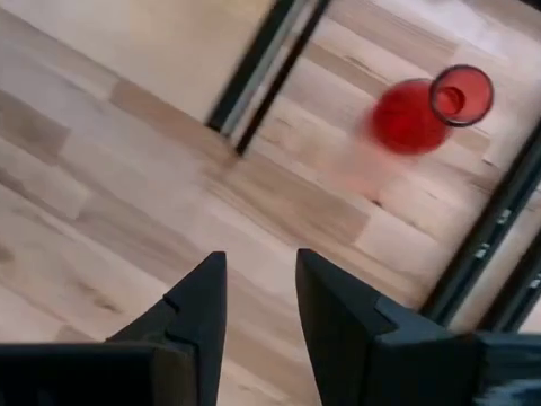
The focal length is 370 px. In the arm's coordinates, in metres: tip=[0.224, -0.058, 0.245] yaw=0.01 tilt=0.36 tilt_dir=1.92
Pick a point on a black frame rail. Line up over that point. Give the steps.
Black frame rail: at (512, 193)
Spot straight below the gripper: (270, 216)
Offset right in the picture: about 0.221 m
Offset up in the picture: about 0.024 m
Picture right, in the arm's axes = (cos(yaw), sin(yaw)) = (cos(0.01), sin(0.01)) = (1.000, 0.010)
Picture up, in the arm's axes = (-sin(yaw), cos(yaw)) = (-0.010, 1.000)
Move = offset right * picture right + offset up * picture up = 0.221 * (1.000, 0.010) + 0.024 * (-0.010, 1.000) = (0.221, 0.026) m
Target = tip + move = (0.224, -0.058) + (0.221, 0.026) = (0.445, -0.032) m
Distance to move = sqrt(0.221^2 + 0.026^2) = 0.223 m
Lined up to begin with (within 0.02 m)? 0.223 >= 0.02, so no
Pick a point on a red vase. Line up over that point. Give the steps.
Red vase: at (418, 113)
Spot straight below the gripper: (270, 216)
Offset right in the picture: about 0.117 m
Offset up in the picture: about 0.087 m
Picture right, in the arm's axes = (cos(yaw), sin(yaw)) = (cos(0.01), sin(0.01)) = (1.000, 0.010)
Picture up, in the arm's axes = (-sin(yaw), cos(yaw)) = (-0.010, 1.000)
Move = offset right * picture right + offset up * picture up = 0.117 * (1.000, 0.010) + 0.087 * (-0.010, 1.000) = (0.116, 0.088) m
Target = tip + move = (0.224, -0.058) + (0.116, 0.088) = (0.340, 0.030) m
Distance to move = sqrt(0.116^2 + 0.088^2) = 0.146 m
Lined up to begin with (within 0.02 m)? 0.146 >= 0.02, so no
